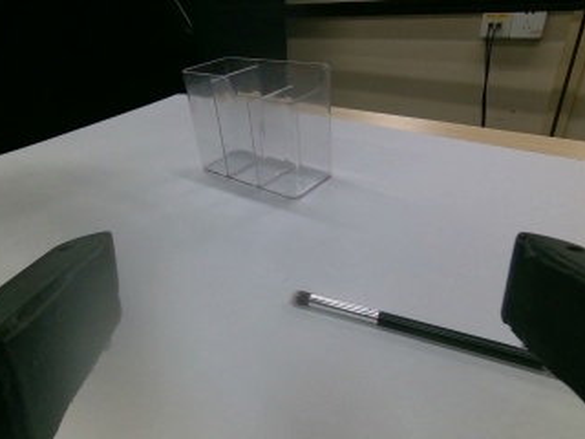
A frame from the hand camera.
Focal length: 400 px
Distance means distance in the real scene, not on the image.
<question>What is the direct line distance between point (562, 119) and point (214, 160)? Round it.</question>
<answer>134 cm.</answer>
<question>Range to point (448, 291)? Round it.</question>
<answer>24 cm.</answer>
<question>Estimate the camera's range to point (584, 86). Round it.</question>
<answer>124 cm.</answer>
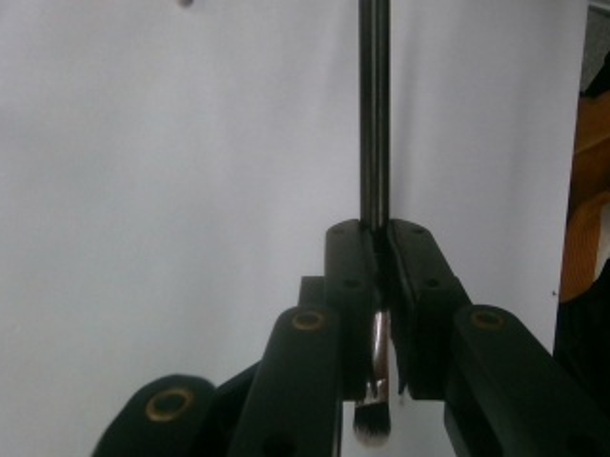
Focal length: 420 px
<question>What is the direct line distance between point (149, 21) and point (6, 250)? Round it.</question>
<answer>13 cm.</answer>
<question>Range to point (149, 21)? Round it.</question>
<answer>21 cm.</answer>
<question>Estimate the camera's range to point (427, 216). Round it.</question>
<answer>19 cm.</answer>
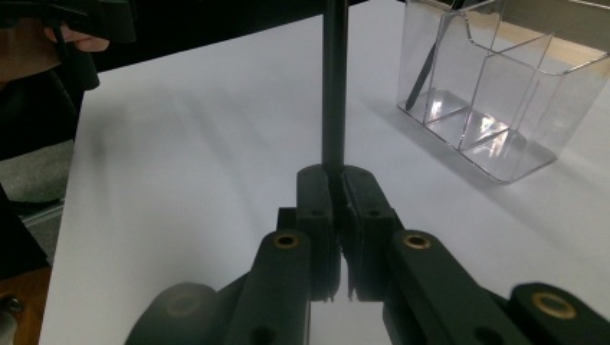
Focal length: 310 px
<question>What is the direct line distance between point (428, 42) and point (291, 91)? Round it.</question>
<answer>16 cm.</answer>
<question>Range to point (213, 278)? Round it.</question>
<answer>20 cm.</answer>
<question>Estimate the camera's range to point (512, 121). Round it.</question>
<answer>19 cm.</answer>
